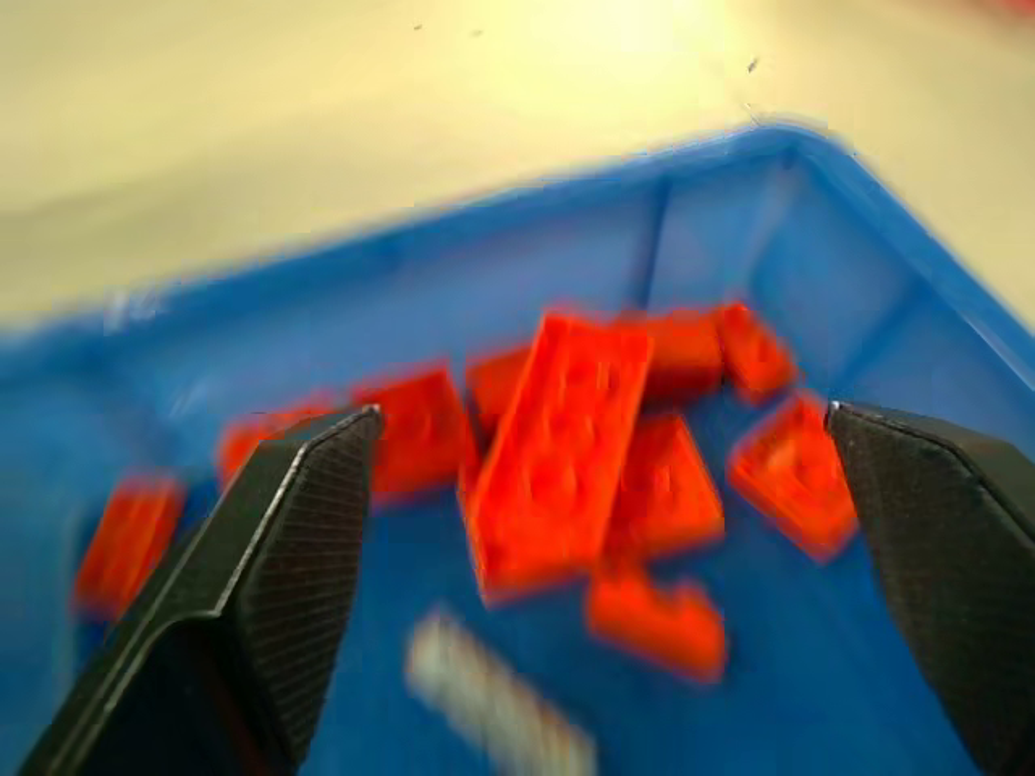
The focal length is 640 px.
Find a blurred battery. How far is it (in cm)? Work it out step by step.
Location: (487, 697)
Edge pixels: (471, 741), (523, 681)
Size in pixels = √((523 − 471)² + (741 − 681)²) = 79 px
Real size ≈ 1.8 cm
Distance from the camera = focal length × real size ÷ size in pixels = 640 × 1.8 ÷ 79 = 14.6 cm
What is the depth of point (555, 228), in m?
0.170
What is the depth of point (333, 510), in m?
0.079
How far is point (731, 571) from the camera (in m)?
0.165
